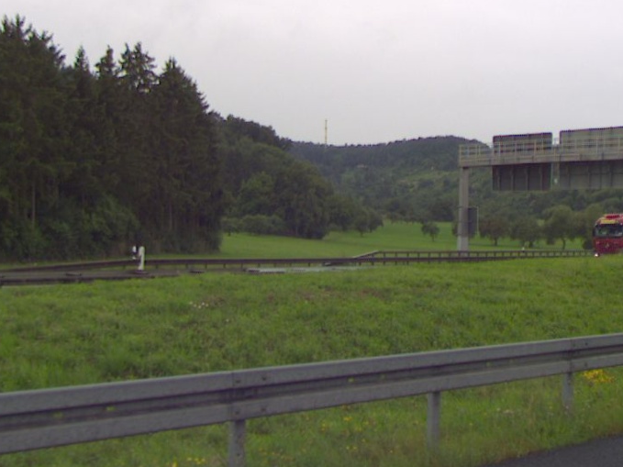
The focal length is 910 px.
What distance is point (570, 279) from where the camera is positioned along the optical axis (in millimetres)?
20147

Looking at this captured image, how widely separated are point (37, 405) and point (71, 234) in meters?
63.0

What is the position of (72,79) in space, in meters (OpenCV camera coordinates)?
(-19.75, -12.15, 74.10)

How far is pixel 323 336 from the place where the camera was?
11830mm

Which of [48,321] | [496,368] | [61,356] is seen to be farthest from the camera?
[48,321]

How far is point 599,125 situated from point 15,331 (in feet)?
193

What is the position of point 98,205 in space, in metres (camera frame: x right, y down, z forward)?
(-17.88, -2.20, 75.44)

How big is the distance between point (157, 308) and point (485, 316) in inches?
211

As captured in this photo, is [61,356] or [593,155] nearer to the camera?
[61,356]

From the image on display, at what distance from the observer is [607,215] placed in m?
71.4

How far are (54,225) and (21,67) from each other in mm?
11619

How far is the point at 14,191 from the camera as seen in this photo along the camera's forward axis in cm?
6153

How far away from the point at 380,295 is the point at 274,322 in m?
3.30

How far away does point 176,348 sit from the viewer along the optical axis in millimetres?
10053

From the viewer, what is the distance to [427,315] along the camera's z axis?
13.9m

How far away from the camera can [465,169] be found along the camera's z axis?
69.1 metres

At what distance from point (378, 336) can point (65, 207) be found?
196 feet

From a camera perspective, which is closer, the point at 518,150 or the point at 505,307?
the point at 505,307

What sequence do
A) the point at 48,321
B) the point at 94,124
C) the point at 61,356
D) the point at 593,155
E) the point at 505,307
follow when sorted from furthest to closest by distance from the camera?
the point at 94,124
the point at 593,155
the point at 505,307
the point at 48,321
the point at 61,356

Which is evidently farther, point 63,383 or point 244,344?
point 244,344

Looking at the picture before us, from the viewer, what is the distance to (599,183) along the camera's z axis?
63.6 meters

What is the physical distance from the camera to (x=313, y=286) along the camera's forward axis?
15.3 meters

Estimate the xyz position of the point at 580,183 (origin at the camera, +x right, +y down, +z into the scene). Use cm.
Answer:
(1854, -331, 6453)
